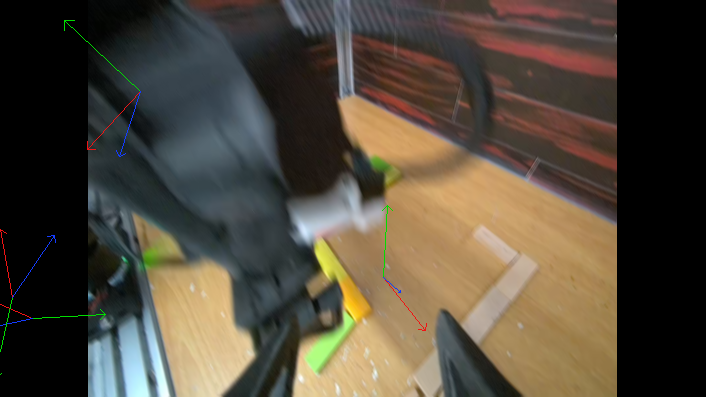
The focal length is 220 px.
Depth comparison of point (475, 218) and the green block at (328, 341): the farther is point (475, 218).
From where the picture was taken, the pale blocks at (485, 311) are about 31.9cm away.
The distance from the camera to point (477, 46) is 47.5cm.
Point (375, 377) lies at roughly 28.9cm from the camera.
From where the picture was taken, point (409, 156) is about 58.8cm away.
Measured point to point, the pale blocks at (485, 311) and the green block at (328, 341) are 23.1cm apart.
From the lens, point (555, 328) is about 31.0cm away.
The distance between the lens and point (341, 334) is 32.3cm.
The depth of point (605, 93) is 36.1cm.
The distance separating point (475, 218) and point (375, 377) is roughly 32.5cm.
